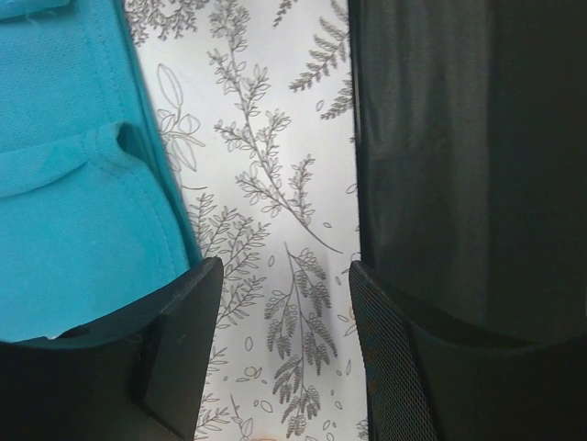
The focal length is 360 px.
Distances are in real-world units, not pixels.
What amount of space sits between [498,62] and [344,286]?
0.436 feet

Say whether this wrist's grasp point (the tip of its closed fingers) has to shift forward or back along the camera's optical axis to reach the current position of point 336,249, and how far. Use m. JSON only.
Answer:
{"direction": "forward", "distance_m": 0.035}

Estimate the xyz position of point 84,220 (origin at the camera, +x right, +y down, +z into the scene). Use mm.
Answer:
(-96, -2, 170)

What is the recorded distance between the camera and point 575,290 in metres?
0.197

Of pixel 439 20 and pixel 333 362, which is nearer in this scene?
pixel 439 20

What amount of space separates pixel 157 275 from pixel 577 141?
223mm

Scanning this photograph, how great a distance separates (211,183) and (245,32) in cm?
7.1

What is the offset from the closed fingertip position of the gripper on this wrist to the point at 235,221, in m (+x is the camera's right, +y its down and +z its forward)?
(-0.024, -0.019, 0.029)

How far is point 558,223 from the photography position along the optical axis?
0.620 ft

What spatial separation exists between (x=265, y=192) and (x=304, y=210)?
0.83 inches

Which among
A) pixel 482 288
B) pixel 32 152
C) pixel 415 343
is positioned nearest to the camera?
pixel 415 343

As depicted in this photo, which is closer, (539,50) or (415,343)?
(415,343)

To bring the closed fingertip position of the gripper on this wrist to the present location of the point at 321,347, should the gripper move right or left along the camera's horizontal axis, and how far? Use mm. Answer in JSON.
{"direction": "right", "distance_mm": 20}

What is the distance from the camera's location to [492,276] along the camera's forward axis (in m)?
0.192

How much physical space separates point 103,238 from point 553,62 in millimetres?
235

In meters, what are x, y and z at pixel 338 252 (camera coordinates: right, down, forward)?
(0.027, 0.015, 0.185)

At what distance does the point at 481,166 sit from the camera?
18.1 centimetres

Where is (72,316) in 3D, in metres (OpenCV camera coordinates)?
(-0.106, 0.046, 0.177)

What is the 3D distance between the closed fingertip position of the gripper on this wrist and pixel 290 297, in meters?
0.044

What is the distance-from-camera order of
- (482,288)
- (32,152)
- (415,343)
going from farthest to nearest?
1. (482,288)
2. (32,152)
3. (415,343)

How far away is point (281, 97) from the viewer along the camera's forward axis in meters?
0.169

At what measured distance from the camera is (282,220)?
18.0 centimetres

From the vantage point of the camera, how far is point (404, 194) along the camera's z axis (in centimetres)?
18.1

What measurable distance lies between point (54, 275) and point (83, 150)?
0.210 ft

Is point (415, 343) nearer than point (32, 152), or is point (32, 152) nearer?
point (415, 343)

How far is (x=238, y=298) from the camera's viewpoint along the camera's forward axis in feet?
0.611

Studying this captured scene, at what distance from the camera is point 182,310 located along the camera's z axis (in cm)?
9.7
